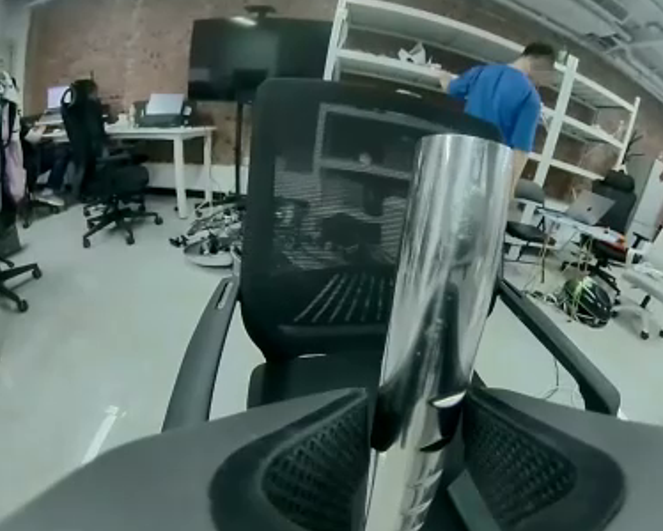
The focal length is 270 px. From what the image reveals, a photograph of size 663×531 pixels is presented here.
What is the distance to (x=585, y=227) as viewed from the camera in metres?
1.08

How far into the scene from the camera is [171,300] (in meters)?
1.51

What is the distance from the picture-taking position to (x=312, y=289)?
48.1 cm

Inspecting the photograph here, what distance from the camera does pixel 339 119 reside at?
0.45 metres

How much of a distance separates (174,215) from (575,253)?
4457 mm

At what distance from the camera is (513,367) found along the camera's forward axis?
1077 millimetres

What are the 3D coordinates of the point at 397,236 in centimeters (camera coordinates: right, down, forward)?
(12.0, -5.4, 48.3)

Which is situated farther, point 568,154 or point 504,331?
point 568,154

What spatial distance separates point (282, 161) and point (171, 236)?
2.10 m

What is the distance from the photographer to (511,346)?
1.22 meters

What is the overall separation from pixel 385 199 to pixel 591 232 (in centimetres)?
142.5

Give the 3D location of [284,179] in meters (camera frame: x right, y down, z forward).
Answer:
(-0.080, -0.140, 0.448)

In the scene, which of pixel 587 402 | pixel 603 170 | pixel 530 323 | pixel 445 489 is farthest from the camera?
pixel 603 170

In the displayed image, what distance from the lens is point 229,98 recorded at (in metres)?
2.23

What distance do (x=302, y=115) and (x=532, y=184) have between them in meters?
2.34

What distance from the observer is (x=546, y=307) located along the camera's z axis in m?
1.50

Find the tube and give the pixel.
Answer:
(440, 307)

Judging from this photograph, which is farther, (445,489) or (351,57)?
(351,57)
